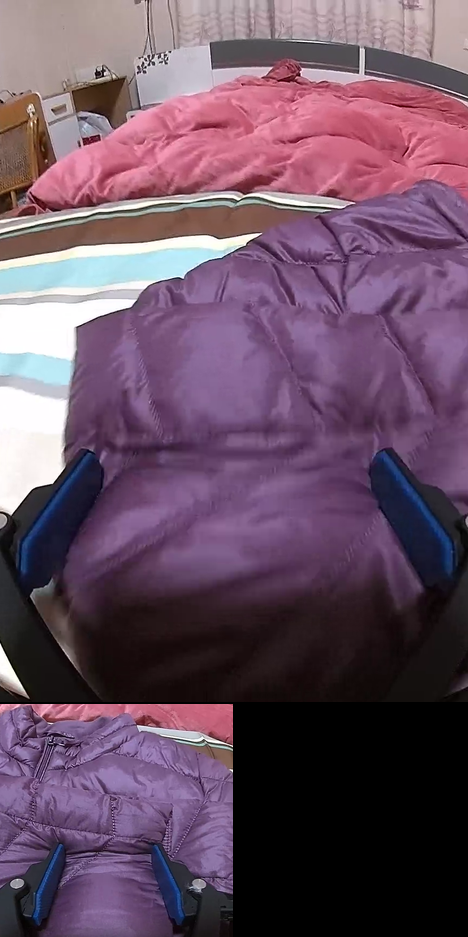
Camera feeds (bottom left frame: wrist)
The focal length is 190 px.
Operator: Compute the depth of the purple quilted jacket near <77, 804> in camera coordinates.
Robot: Estimated at 5.0 inches.
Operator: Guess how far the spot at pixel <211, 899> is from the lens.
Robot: About 2.6 inches from the camera.
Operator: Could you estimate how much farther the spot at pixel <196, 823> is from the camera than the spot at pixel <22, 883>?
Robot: 2.0 inches behind.
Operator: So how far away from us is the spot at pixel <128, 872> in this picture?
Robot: 4.3 inches, roughly.
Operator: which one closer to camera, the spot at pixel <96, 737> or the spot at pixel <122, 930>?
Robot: Should be the spot at pixel <122, 930>.
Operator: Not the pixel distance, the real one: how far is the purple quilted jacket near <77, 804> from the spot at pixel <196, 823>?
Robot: Close to 3.3 inches.
